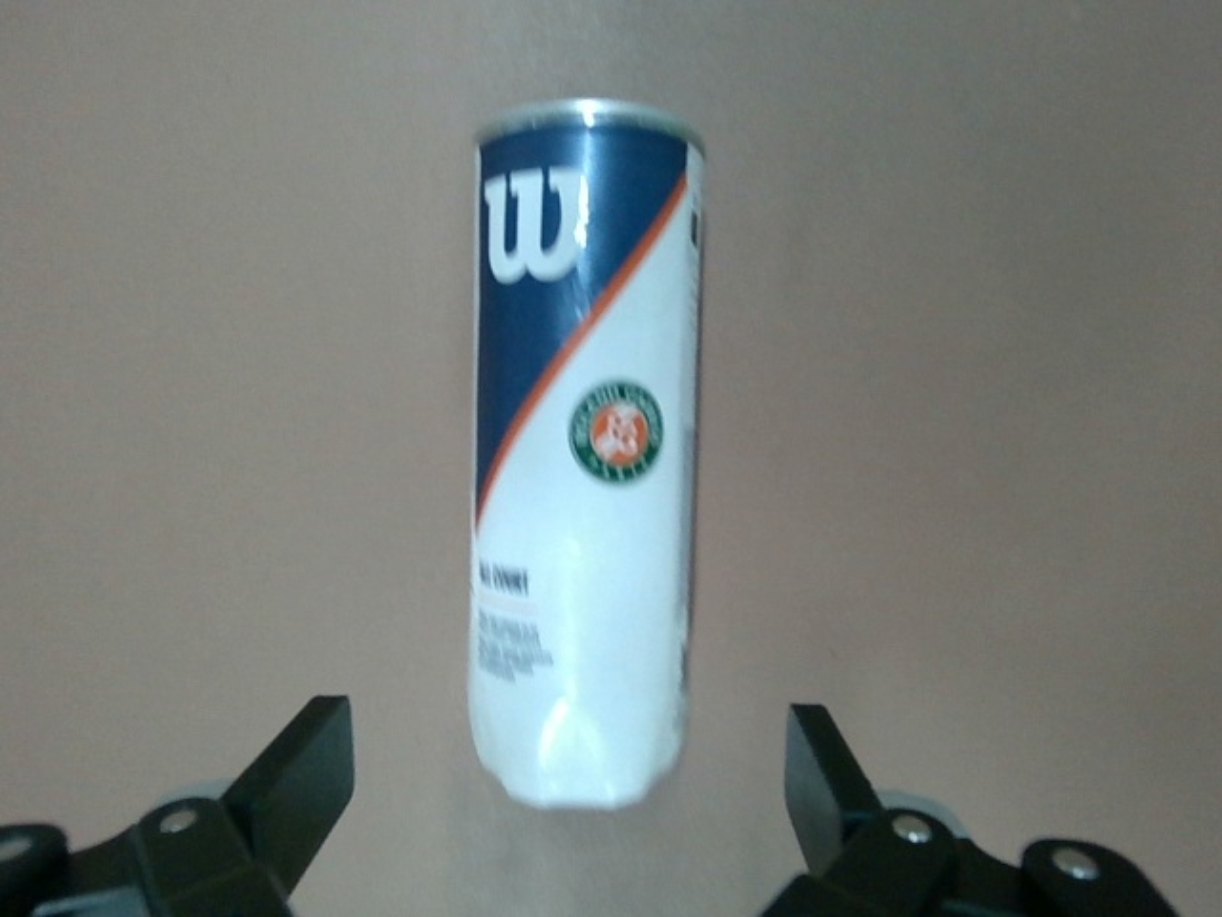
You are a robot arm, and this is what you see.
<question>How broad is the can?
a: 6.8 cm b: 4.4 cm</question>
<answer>a</answer>
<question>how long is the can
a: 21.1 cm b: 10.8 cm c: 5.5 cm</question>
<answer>a</answer>
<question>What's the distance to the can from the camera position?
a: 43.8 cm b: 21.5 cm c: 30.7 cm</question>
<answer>b</answer>
